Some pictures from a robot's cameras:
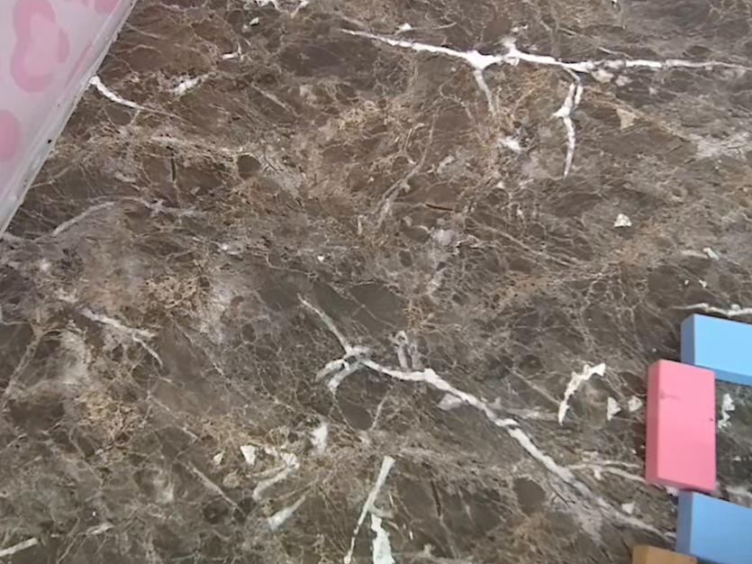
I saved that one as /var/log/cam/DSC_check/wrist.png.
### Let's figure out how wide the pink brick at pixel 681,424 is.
3.5 cm.

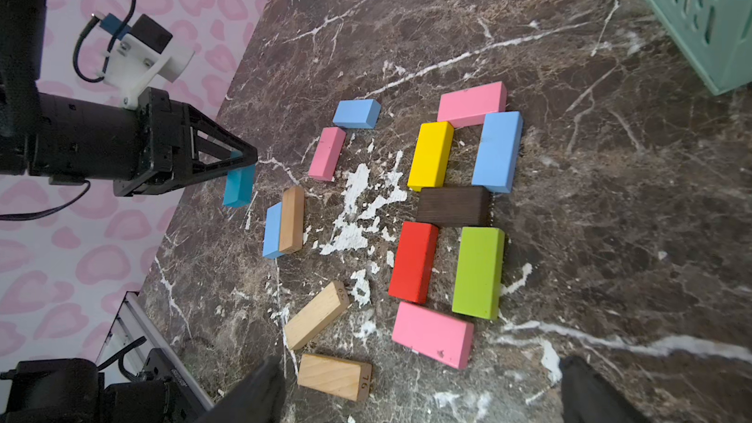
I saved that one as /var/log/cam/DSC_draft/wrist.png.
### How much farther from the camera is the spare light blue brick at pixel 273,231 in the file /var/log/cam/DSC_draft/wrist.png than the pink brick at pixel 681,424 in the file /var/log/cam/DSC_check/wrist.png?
6.7 cm.

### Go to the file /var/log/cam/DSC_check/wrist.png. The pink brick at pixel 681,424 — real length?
6.2 cm.

